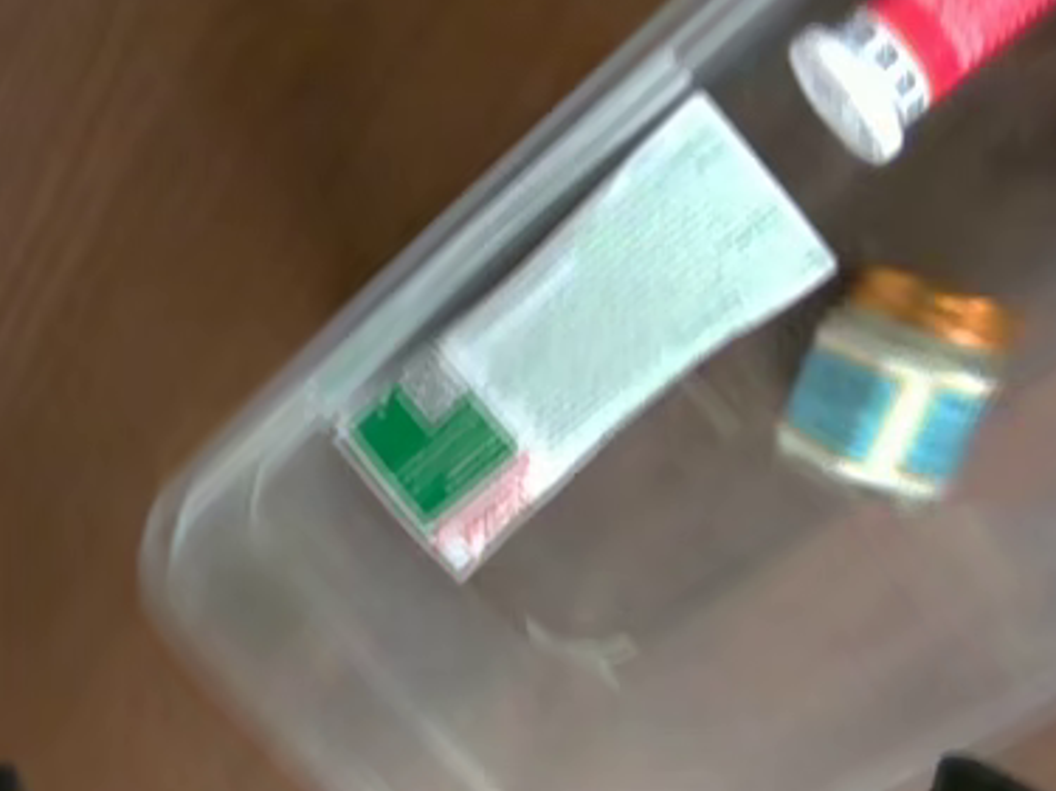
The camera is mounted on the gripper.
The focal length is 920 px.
### After a top-bottom mirror of this image, would the jar sit in the left or right half?
Right.

### To slide the jar to the nearest side edge of the photo, which way should it move, right or left?
Right.

